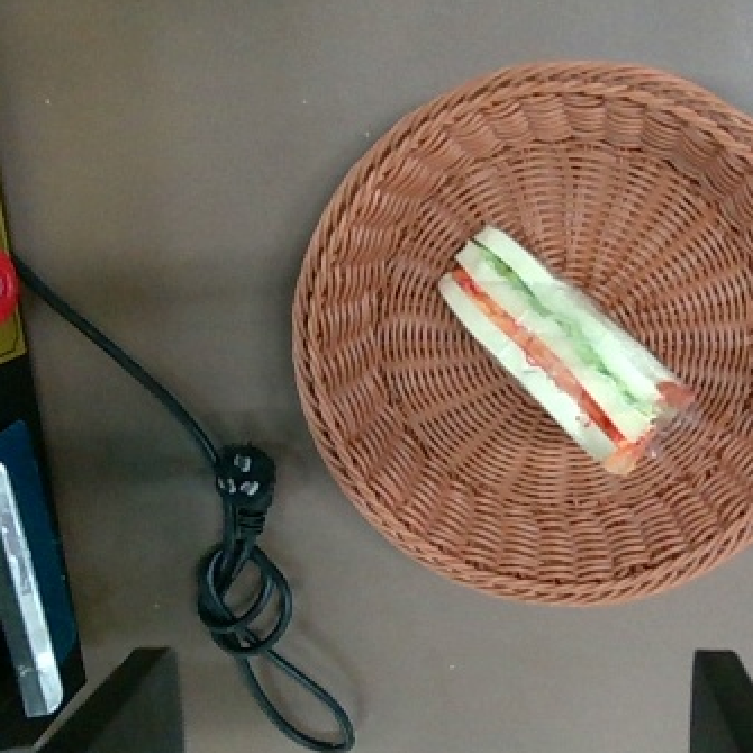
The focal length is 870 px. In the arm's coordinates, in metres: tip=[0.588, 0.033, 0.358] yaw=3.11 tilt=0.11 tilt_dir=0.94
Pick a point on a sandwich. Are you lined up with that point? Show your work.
Sandwich: pixel (567, 349)
Where the gripper would land: (512, 349)
Gap right in the picture ≈ 0.027 m
Gap up in the picture ≈ 0.003 m
Picture right, in the arm's axes = (cos(yaw), sin(yaw)) = (cos(3.11), sin(3.11)) = (-1.000, 0.032)
Picture up, in the arm's axes = (-sin(yaw), cos(yaw)) = (-0.032, -1.000)
Move = gap right × picture right + gap up × picture up = 0.027 × (-1.000, 0.032) + 0.003 × (-0.032, -1.000) = (-0.027, -0.002) m
Target = tip + move = (0.588, 0.033) + (-0.027, -0.002) = (0.561, 0.031) m
Distance to move = √((-0.027)² + (-0.002)²) = 0.027 m
Lined up (within 0.02 m)? 0.027 ≥ 0.02, so no
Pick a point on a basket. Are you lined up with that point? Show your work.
Basket: pixel (367, 419)
Where the gripper would land: (512, 349)
Gap right in the picture ≈ -0.086 m
Gap up in the picture ≈ -0.053 m
Picture right, in the arm's axes = (cos(yaw), sin(yaw)) = (cos(3.11), sin(3.11)) = (-1.000, 0.032)
Picture up, in the arm's axes = (-sin(yaw), cos(yaw)) = (-0.032, -1.000)
Move = gap right × picture right + gap up × picture up = -0.086 × (-1.000, 0.032) + (-0.053) × (-0.032, -1.000) = (0.088, 0.050) m
Target = tip + move = (0.588, 0.033) + (0.088, 0.050) = (0.676, 0.083) m
Distance to move = √(0.088² + 0.050²) = 0.101 m
Lined up (within 0.02 m)? 0.101 ≥ 0.02, so no
